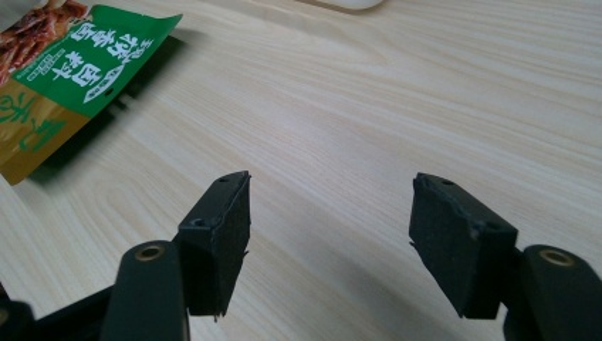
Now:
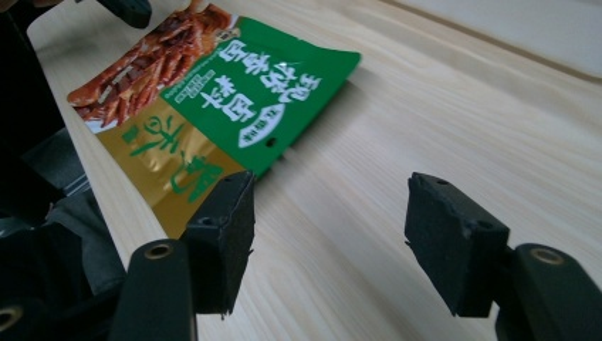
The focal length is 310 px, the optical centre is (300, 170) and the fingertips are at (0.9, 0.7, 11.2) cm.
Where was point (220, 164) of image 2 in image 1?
[66, 119]
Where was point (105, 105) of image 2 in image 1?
out of view
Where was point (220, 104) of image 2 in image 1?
[69, 74]
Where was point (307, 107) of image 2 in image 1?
[140, 61]
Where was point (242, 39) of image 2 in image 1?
[93, 22]
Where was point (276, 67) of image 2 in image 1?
[121, 38]
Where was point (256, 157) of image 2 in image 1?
[95, 106]
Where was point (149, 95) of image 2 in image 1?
[1, 79]
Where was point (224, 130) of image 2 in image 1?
[73, 94]
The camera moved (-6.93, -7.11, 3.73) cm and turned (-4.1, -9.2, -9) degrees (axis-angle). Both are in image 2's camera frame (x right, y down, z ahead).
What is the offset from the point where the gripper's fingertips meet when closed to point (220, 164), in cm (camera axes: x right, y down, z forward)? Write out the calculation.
In image 1: (66, 119)
Lens distortion: small
With the camera's turn undone = (66, 119) rotated by (4.1, 9.2, 9) degrees = (144, 72)
Parallax in y = 72 − 164 = -92 px
Pixels from centre = 72 − 170 = -98 px
Depth = (focal length × move down − pixels from centre × move ahead) / parallax = (310 × (-7.11) − (-98) × 3.73) / (-92) = (-2204.1 − (-365.54)) / (-92) = -1838.56 / (-92) = 20.0 cm
Right of the camera = (x − centre x) × depth / focal length = (220 − 300) × 20.0 / 310 = -5.2 cm
Down from the camera = (y − centre y) × depth / focal length = (164 − 170) × 20.0 / 310 = -0.4 cm
From the fingertips = (right, down, depth) − fingertips = (-5.2, -0.4, 20.0) − (0.9, 0.7, 11.2) = (-6.1, -1.1, 8.8) cm
Between the fingers? no
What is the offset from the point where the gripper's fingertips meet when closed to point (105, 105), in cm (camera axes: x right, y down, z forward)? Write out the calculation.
In image 1: out of view, so can't triangulate
Depth by eye ≈ 27.0 cm
Right of the camera = (x − centre x) × depth / focal length = (105 − 300) × 27.0 / 310 = -17.0 cm
Down from the camera = (y − centre y) × depth / focal length = (105 − 170) × 27.0 / 310 = -5.7 cm
From the fingertips = (right, down, depth) − fingertips = (-17.0, -5.7, 27.0) − (0.9, 0.7, 11.2) = (-17.9, -6.4, 15.8) cm
Between the fingers? no
